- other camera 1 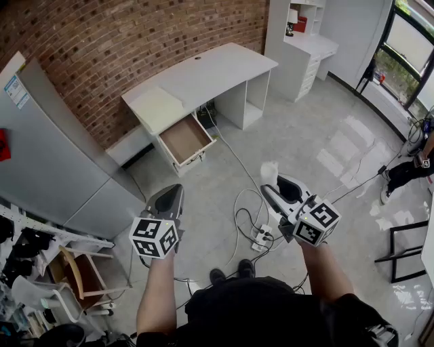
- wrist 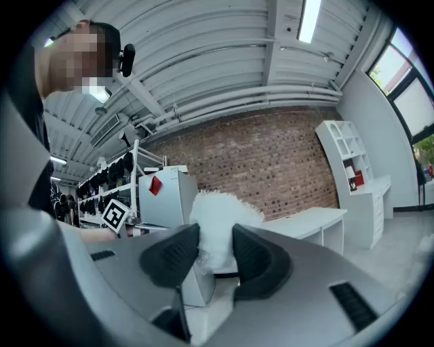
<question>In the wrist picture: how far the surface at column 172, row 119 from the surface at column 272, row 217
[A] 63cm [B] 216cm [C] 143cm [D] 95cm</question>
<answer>[B] 216cm</answer>
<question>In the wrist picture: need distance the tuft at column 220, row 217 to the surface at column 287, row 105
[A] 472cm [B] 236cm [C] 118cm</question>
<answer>[B] 236cm</answer>
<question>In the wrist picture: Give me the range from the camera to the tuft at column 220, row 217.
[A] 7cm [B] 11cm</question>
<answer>[B] 11cm</answer>
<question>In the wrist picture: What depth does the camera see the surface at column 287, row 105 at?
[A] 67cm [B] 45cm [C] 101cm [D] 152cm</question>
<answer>[D] 152cm</answer>
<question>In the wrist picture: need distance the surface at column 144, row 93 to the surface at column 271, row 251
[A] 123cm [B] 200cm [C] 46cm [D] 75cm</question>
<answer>[B] 200cm</answer>
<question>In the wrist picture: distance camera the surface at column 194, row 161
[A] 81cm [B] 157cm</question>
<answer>[B] 157cm</answer>
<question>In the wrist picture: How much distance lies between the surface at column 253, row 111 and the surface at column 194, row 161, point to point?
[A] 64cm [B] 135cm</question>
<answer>[B] 135cm</answer>
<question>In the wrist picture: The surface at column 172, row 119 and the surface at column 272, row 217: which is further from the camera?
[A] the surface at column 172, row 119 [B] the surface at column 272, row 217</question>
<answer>[A] the surface at column 172, row 119</answer>
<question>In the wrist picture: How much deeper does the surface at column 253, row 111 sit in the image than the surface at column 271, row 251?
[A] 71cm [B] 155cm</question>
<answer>[B] 155cm</answer>
